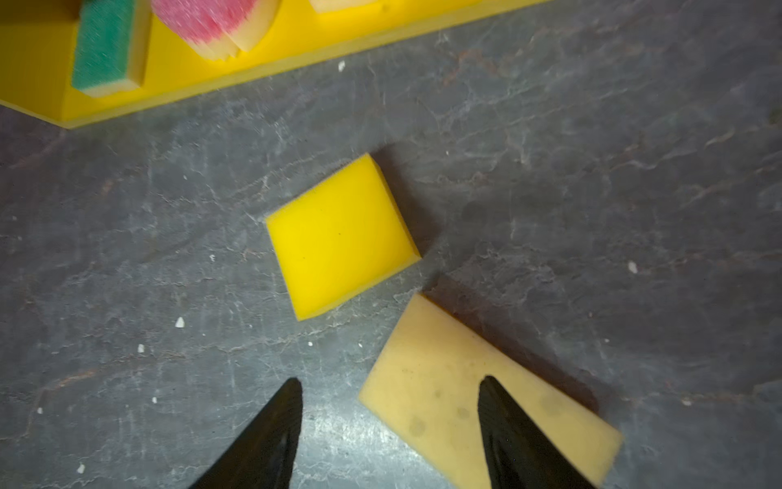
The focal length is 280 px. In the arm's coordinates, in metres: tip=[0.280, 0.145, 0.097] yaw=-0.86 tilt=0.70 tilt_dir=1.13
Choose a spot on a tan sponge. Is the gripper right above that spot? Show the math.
Tan sponge: at (444, 371)
Where the gripper would land: (420, 350)
Gap right in the image: about 0.014 m
Gap up in the image: about -0.010 m
Image right, in the arm's axes = (cos(yaw), sin(yaw)) = (cos(-0.86), sin(-0.86)) = (0.652, -0.758)
Image up, in the arm's axes = (-sin(yaw), cos(yaw)) = (0.758, 0.652)
Move = gap right * image right + gap up * image up = 0.014 * (0.652, -0.758) + (-0.010) * (0.758, 0.652) = (0.002, -0.017) m
New position = tip + move = (0.280, 0.145) + (0.002, -0.017) = (0.282, 0.128) m
Length of the move = sqrt(0.002^2 + (-0.017)^2) = 0.017 m
Lined up (within 0.02 m)? 0.017 < 0.02, so yes
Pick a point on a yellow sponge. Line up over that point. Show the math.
Yellow sponge: at (340, 234)
Where the gripper would land: (420, 350)
Gap right in the image: about -0.047 m
Gap up in the image: about 0.064 m
Image right, in the arm's axes = (cos(yaw), sin(yaw)) = (cos(-0.86), sin(-0.86)) = (0.652, -0.758)
Image up, in the arm's axes = (-sin(yaw), cos(yaw)) = (0.758, 0.652)
Move = gap right * image right + gap up * image up = -0.047 * (0.652, -0.758) + 0.064 * (0.758, 0.652) = (0.018, 0.077) m
New position = tip + move = (0.280, 0.145) + (0.018, 0.077) = (0.298, 0.222) m
Length of the move = sqrt(0.018^2 + 0.077^2) = 0.079 m
Lined up before moving (within 0.02 m)? 0.079 >= 0.02, so no
